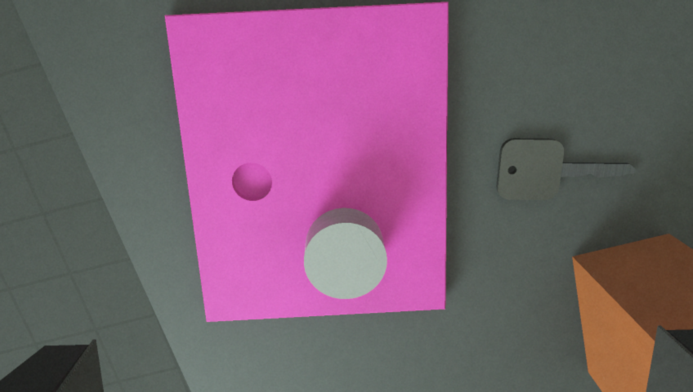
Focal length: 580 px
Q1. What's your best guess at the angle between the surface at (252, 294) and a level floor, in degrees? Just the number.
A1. 0

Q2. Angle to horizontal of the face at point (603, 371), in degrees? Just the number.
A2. 90

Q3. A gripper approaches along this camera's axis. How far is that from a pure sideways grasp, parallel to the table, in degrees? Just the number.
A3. 72

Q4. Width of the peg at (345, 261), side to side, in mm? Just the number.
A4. 35

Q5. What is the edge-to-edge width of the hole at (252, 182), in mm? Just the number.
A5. 17

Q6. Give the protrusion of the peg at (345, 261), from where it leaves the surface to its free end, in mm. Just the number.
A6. 19

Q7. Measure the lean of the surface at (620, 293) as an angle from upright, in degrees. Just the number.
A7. 0

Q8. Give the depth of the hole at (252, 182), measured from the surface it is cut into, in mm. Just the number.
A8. 4

